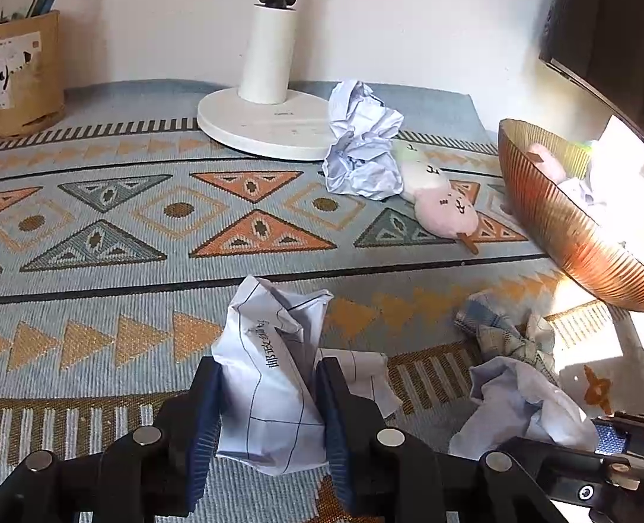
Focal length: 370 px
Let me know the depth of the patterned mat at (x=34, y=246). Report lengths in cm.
Approximately 16.3 centimeters
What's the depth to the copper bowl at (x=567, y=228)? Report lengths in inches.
Approximately 8.7 inches
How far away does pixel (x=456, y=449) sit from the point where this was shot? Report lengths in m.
Approximately 0.131 meters
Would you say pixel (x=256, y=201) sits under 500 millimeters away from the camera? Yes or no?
Yes
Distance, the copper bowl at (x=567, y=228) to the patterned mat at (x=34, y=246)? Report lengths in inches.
Approximately 13.8 inches
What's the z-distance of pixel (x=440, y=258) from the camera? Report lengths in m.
Approximately 0.242 meters
